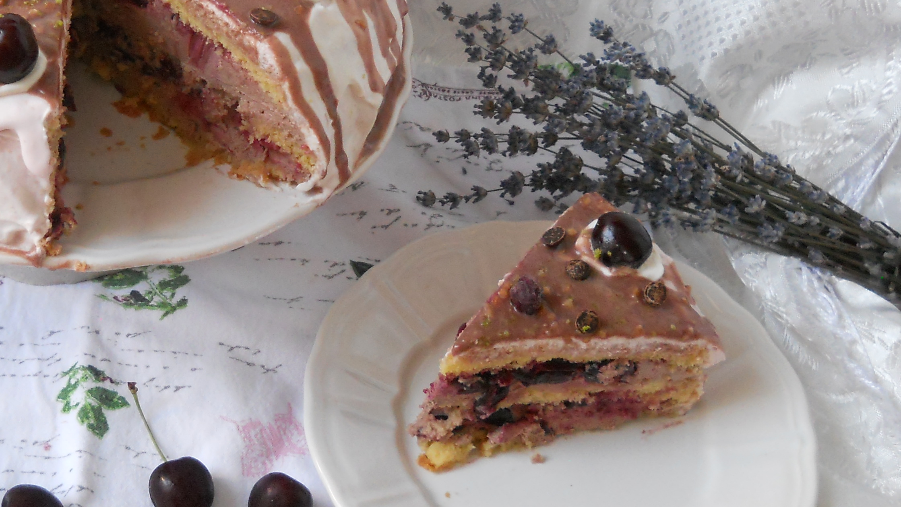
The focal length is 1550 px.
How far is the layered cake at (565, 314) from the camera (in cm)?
61.3
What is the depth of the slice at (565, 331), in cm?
61.3
